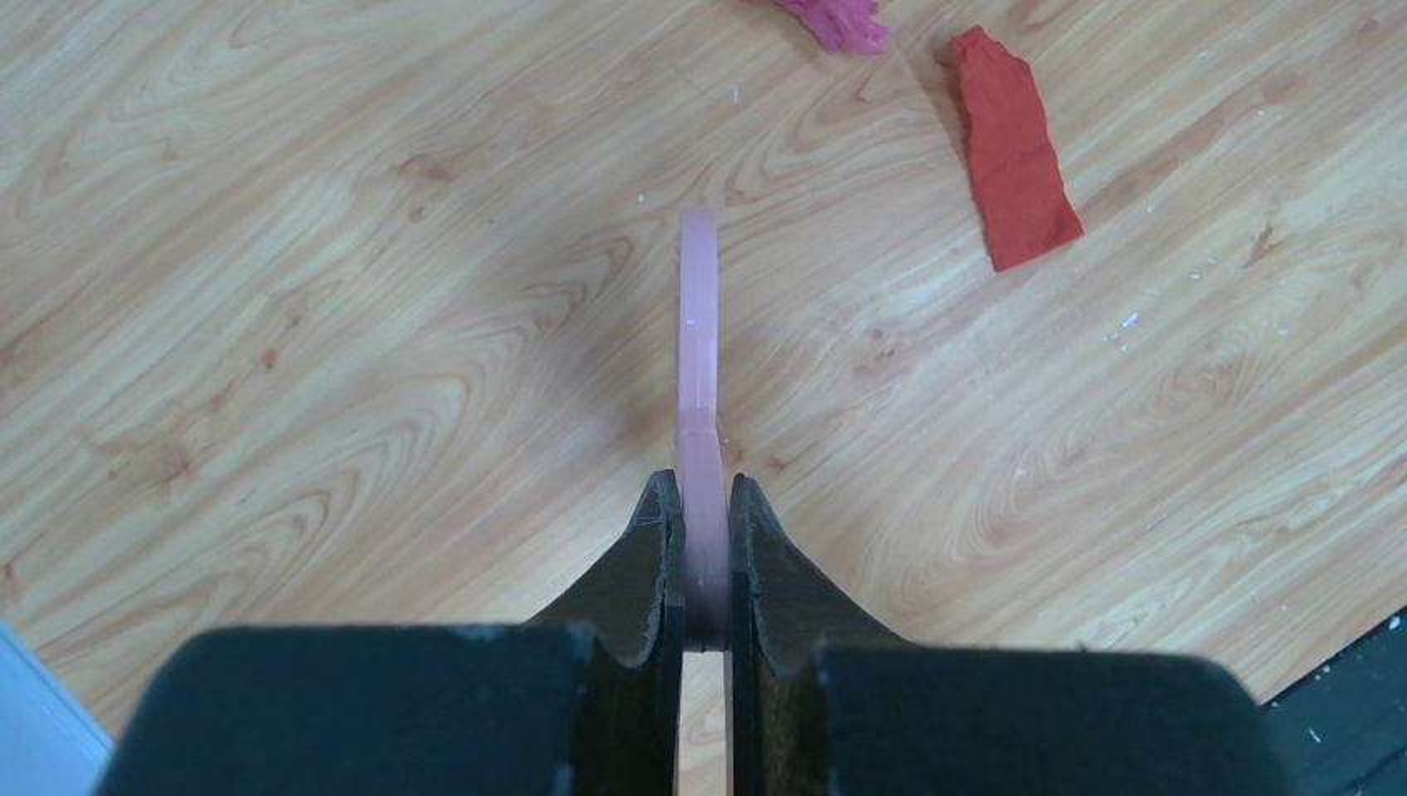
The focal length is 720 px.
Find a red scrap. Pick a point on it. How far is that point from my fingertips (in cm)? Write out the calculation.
Where the fingertips would meet: pixel (709, 489), depth ≈ 14.9 cm
Red scrap: pixel (1012, 165), depth ≈ 33.3 cm
Forward = object depth − fingertip depth = 33.3 − 14.9 = 18.4 cm
Right of the fingertips ≈ 14.0 cm
Down from the fingertips ≈ -13.0 cm
Straight-line distance = √(forward² + right² + down²) = √(18.4² + 14.0² + (-13.0)²) = 26.5 cm
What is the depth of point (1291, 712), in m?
0.371
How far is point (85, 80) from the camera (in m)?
0.312
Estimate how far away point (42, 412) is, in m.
0.326
